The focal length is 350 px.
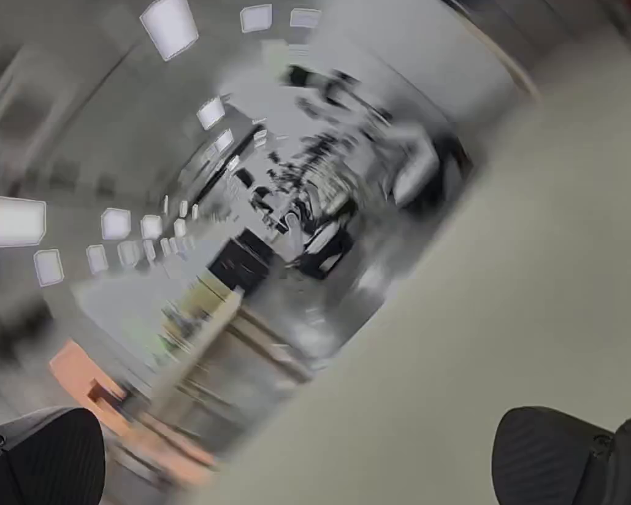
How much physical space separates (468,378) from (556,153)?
0.804 metres

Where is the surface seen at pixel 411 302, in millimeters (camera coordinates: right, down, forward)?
(292, 151, 1030)

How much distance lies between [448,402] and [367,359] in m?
0.381

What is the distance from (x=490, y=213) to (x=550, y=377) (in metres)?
0.707

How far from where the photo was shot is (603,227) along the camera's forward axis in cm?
55.8

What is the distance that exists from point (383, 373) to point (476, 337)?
0.256 metres

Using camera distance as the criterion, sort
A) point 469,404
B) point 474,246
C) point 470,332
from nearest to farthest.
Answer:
point 469,404
point 470,332
point 474,246

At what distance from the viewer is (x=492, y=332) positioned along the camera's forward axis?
64.2cm

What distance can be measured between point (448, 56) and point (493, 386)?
3.006m

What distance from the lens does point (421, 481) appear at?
18.40 inches

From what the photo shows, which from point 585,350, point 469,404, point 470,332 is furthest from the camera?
point 470,332

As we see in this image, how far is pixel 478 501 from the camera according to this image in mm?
365

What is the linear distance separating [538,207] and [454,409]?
1.977 ft

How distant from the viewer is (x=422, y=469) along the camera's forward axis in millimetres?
488

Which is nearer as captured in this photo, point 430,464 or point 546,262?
point 430,464

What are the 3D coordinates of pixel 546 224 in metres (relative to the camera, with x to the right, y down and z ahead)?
(0.572, -0.064, 0.743)

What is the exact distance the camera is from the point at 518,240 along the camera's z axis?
0.805m

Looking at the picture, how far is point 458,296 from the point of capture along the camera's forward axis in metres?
0.851

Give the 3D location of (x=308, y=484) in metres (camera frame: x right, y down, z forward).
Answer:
(-0.011, 0.491, 0.636)

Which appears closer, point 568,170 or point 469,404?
point 469,404

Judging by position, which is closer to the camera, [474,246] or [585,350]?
[585,350]

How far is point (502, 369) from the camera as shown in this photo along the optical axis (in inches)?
21.44

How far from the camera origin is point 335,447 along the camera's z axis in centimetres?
69.7
